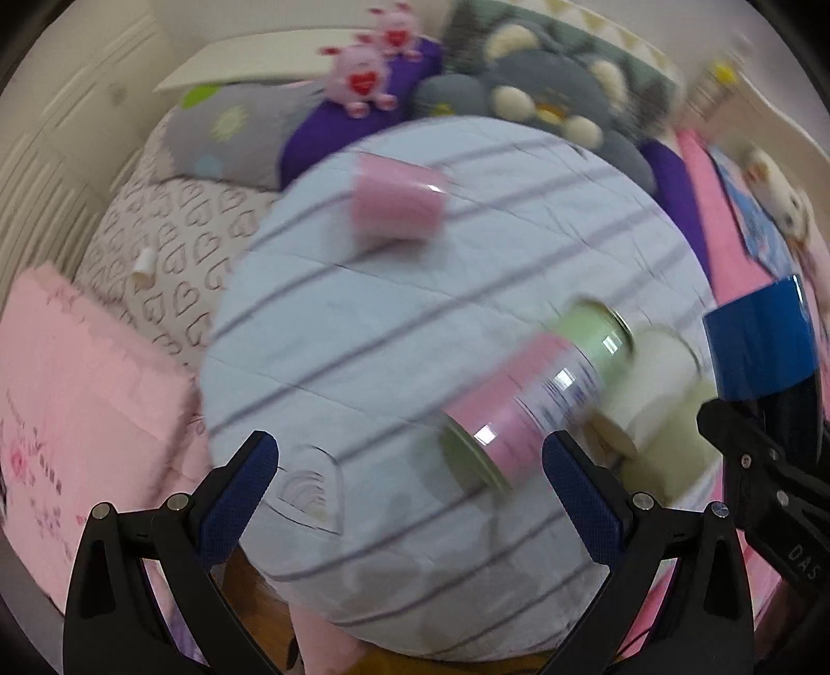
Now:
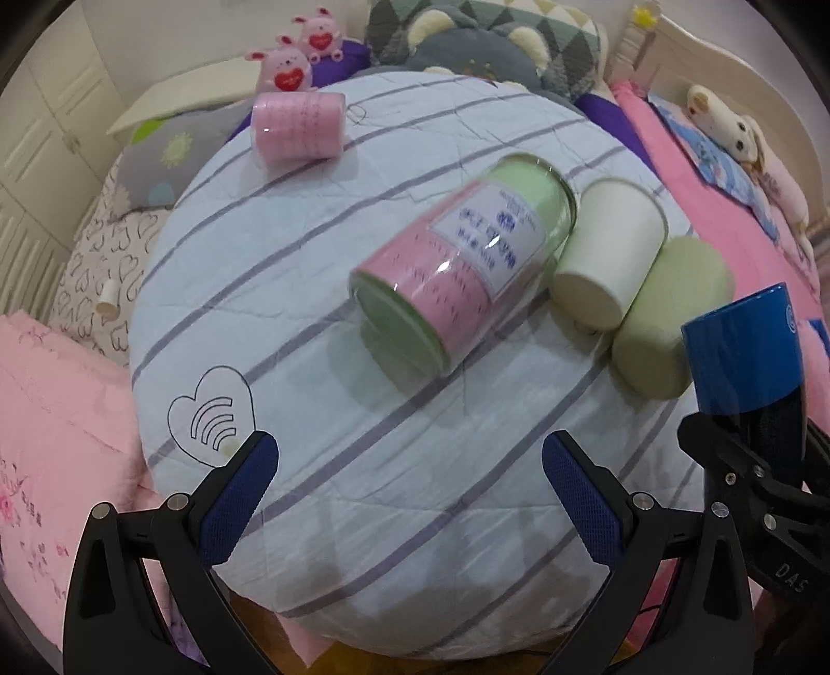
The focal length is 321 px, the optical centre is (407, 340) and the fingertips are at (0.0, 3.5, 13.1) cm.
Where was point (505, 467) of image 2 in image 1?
[530, 537]
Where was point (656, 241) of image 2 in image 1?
[686, 387]
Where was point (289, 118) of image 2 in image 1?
[393, 198]
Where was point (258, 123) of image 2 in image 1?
[356, 194]
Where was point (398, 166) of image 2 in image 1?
[487, 262]
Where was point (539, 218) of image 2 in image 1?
[598, 375]
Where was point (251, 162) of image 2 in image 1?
[337, 220]
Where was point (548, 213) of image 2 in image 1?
[607, 368]
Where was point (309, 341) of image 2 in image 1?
[395, 438]
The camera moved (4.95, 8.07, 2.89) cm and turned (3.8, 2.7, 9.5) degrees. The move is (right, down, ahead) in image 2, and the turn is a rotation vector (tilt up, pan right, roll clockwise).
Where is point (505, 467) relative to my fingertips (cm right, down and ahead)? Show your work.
In image 1: (530, 537)
Lens distortion: too large to triangulate
Depth by eye ≈ 16.2 cm
Right of the camera ≈ 5.4 cm
Down from the camera ≈ 7.0 cm
From the fingertips = (right, down, depth) - fingertips = (5.4, 7.0, 16.2) - (0.0, 3.5, 13.1) = (5.4, 3.5, 3.1) cm
Between the fingers? no
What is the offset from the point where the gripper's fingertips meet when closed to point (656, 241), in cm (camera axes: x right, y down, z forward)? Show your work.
In image 1: (686, 387)
Lens distortion: too large to triangulate
Depth by eye ≈ 15.4 cm
Right of the camera ≈ 16.2 cm
Down from the camera ≈ -6.5 cm
From the fingertips = (right, down, depth) - fingertips = (16.2, -6.5, 15.4) - (0.0, 3.5, 13.1) = (16.2, -10.0, 2.3) cm
Between the fingers? no
